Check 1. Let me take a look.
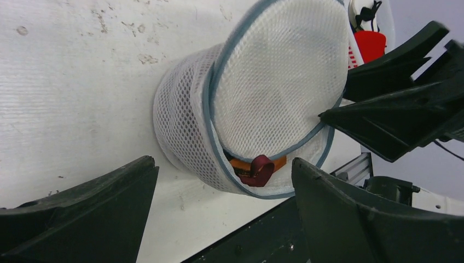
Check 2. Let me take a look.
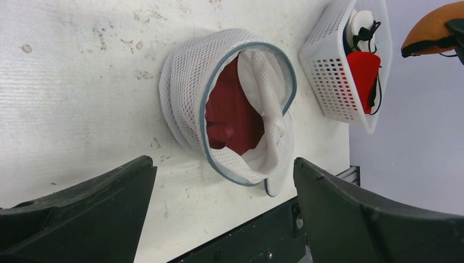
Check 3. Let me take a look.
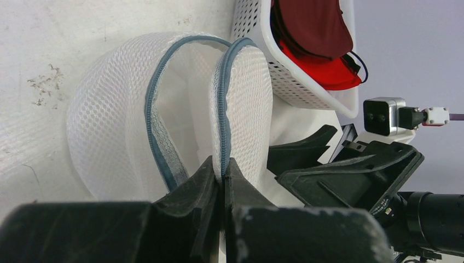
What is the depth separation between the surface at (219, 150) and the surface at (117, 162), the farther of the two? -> 5.5cm
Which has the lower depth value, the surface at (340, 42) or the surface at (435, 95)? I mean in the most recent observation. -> The surface at (340, 42)
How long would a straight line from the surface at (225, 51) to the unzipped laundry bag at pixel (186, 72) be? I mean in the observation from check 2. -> 5.2cm
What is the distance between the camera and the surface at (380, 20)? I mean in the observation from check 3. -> 51.0cm
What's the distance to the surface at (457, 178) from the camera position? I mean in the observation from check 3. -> 57.4cm
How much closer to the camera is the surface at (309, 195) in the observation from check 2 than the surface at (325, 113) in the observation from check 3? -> 45.0cm
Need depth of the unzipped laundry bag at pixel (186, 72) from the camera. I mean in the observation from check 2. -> 22.2cm
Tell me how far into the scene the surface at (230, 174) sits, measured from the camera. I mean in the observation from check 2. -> 22.7cm
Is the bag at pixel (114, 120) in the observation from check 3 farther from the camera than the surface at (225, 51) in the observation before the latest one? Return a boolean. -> False
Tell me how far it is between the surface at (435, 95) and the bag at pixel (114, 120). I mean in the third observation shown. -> 64.5cm
